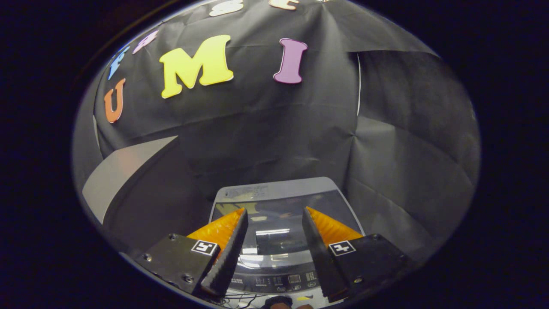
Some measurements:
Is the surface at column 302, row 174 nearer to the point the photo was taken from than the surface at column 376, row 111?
no

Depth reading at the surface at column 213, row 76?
Looks like 44.3 cm.

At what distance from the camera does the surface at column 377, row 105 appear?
Estimated at 44.5 cm.

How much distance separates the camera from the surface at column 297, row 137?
67.6 cm from the camera.

